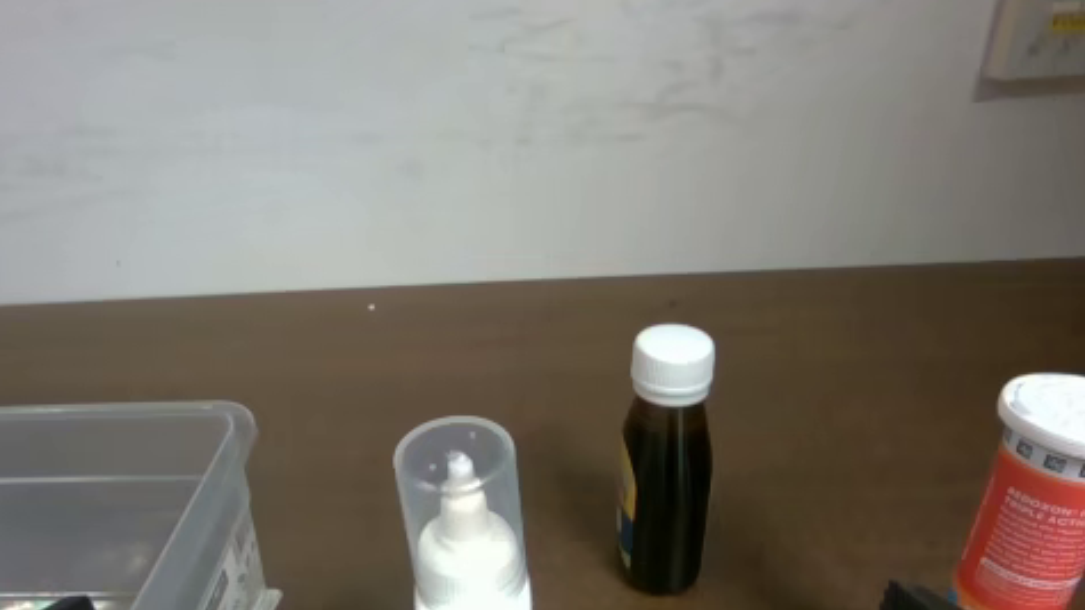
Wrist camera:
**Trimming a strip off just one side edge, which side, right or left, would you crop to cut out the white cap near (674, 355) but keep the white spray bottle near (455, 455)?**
Right.

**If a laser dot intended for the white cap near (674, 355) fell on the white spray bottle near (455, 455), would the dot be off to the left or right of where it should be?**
Left.

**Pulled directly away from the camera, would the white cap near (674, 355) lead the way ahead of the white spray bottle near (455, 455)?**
Yes.

